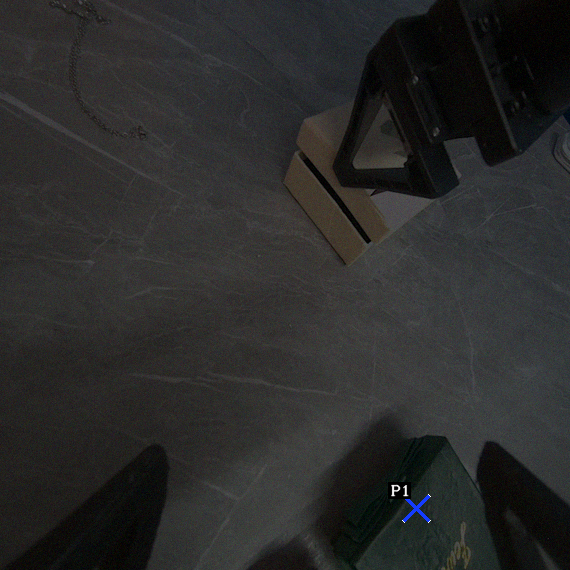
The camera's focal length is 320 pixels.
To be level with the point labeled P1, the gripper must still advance four centimetres.
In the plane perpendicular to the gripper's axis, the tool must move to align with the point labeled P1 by five centimetres to the right and nine centimetres down.
